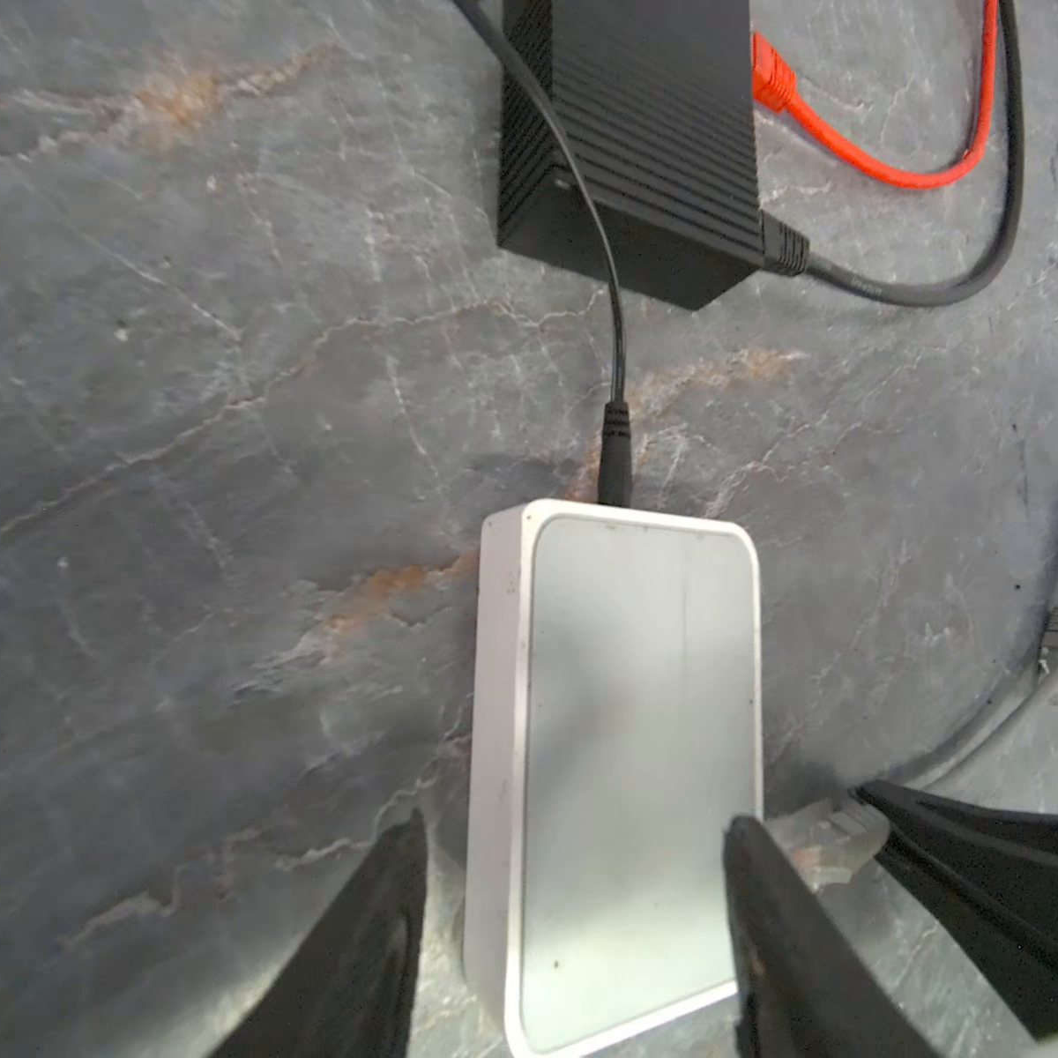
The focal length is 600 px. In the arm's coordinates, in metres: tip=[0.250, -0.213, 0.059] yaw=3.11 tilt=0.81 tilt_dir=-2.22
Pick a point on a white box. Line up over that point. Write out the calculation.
White box: at (618, 626)
Spot straight below the gripper: (480, 816)
Error right in the image ≈ 0.028 m
Error up in the image ≈ 0.035 m
Image right, in the arm's axes = (cos(yaw), sin(yaw)) = (cos(3.11), sin(3.11)) = (-1.000, 0.032)
Image up, in the arm's axes = (-sin(yaw), cos(yaw)) = (-0.032, -1.000)
Move = error right * image right + error up * image up = 0.028 * (-1.000, 0.032) + 0.035 * (-0.032, -1.000) = (-0.029, -0.034) m
New position = tip + move = (0.250, -0.213) + (-0.029, -0.034) = (0.221, -0.247) m
Length of the move = sqrt((-0.029)^2 + (-0.034)^2) = 0.045 m
Lined up before the move (within 0.02 m)? 0.045 >= 0.02, so no
